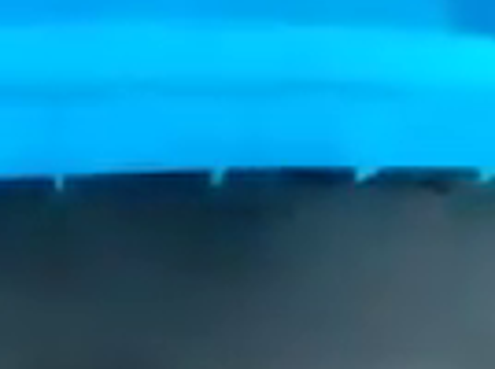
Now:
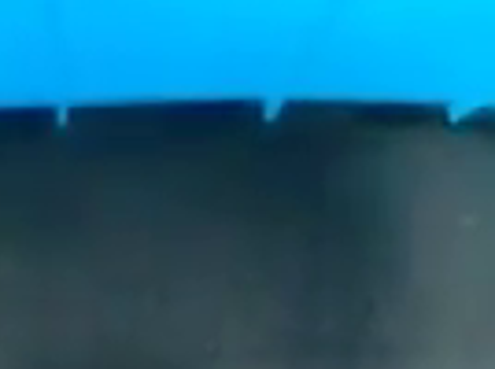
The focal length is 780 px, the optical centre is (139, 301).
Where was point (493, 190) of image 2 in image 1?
[393, 234]
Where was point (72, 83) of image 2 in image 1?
[69, 163]
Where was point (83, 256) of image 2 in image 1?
[76, 292]
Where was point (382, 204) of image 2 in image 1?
[304, 248]
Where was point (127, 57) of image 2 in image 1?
[110, 148]
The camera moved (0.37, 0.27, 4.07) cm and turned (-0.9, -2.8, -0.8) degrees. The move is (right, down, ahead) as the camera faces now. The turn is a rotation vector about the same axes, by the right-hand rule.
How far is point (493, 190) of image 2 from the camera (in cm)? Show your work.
Same point in image 1: (393, 234)
Lens distortion: too large to triangulate
Depth by eye ~ 12.8 cm
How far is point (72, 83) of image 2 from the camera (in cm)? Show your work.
Same point in image 1: (69, 163)
Lens distortion: too large to triangulate
Depth by eye ~ 11.3 cm
